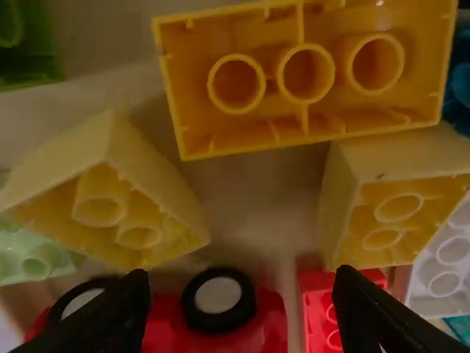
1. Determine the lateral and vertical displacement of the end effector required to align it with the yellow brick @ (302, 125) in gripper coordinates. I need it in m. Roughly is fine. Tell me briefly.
Shift 0.02 m to the right and 0.05 m up.
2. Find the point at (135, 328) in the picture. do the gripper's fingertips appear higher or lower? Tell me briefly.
The gripper's fingertips are higher in the picture.
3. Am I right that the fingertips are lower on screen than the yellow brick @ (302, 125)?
Yes.
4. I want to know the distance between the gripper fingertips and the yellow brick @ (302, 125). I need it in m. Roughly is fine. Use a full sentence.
The separation between the fingertips and the yellow brick @ (302, 125) measures 0.05 m.
